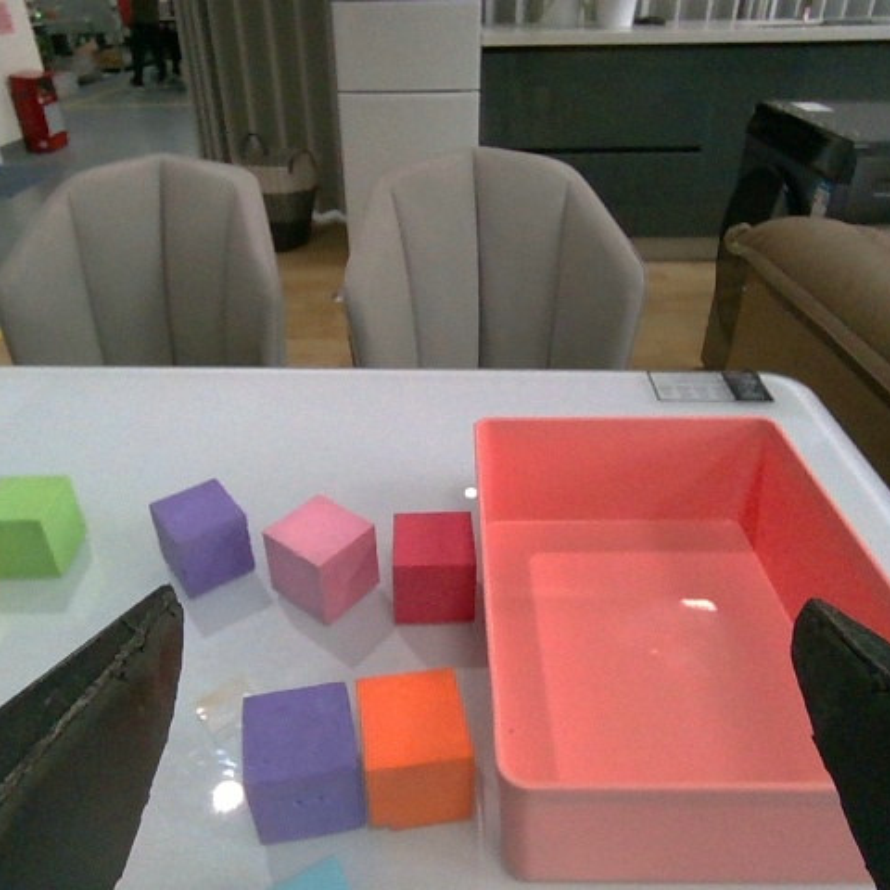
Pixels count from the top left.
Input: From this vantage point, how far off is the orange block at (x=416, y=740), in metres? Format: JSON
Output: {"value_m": 0.409}
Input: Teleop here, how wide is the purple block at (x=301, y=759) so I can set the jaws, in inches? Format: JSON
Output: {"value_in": 2.4}
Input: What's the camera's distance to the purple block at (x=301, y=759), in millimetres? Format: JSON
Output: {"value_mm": 396}
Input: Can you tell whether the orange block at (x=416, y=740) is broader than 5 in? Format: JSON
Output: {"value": false}
